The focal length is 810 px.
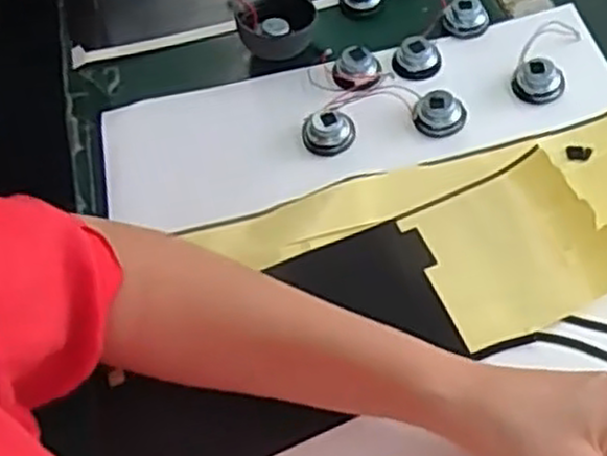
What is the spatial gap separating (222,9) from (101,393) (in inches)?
12.47

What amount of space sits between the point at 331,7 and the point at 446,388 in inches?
14.06

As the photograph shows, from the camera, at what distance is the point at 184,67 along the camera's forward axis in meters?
0.63

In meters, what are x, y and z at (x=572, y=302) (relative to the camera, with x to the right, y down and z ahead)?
(0.158, 0.043, 0.474)

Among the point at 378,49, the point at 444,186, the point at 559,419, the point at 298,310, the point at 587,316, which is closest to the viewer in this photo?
the point at 559,419

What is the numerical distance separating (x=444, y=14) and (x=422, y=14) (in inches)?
0.89

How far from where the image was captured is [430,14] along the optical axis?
2.049 ft

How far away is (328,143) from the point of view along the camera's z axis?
0.56 m

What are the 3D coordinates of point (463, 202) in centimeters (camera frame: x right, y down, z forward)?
(10.5, -1.7, 52.8)

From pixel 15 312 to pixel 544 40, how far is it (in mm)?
427

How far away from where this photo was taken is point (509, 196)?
52.0cm

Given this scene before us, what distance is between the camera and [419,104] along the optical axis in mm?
568

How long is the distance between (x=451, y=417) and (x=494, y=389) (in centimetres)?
2.4

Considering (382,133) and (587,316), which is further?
(382,133)

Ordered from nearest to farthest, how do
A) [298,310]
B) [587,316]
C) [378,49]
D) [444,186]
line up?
[298,310], [587,316], [444,186], [378,49]

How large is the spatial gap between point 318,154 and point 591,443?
270mm

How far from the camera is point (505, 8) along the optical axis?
61.8 centimetres

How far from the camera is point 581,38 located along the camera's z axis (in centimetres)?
58.8

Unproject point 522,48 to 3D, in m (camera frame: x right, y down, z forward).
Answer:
(0.163, -0.133, 0.581)

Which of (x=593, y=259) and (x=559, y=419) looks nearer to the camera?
(x=559, y=419)

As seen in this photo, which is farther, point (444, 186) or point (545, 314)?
point (444, 186)

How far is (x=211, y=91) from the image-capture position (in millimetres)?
611

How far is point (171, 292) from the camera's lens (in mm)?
436
